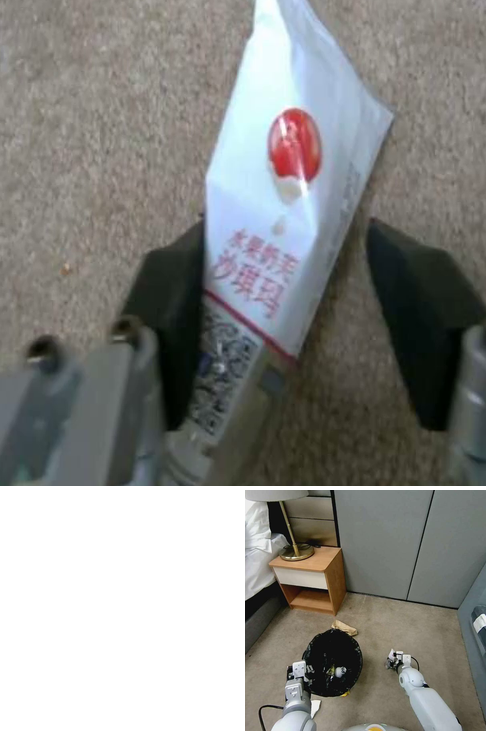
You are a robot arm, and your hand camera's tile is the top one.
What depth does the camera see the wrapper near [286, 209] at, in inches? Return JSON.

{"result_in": 4.2}

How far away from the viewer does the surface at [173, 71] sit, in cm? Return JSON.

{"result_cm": 16.2}

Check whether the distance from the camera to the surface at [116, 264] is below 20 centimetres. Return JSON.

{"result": true}

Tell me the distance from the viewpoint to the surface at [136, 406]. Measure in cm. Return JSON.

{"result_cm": 7.5}

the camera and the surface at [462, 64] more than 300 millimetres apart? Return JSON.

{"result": false}

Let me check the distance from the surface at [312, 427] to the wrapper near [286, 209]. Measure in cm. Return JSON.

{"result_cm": 5.5}

